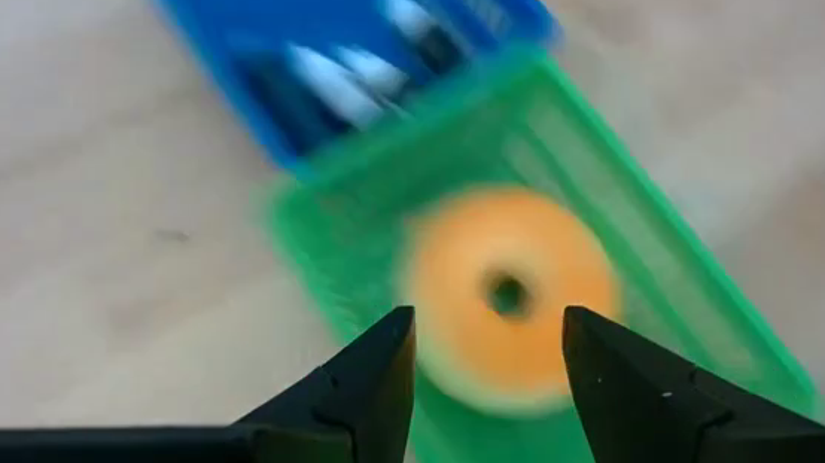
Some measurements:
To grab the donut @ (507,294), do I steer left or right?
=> right
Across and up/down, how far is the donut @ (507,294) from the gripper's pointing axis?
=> right: 1.2 cm, then down: 2.0 cm
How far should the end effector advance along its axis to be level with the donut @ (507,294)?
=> 5.5 cm
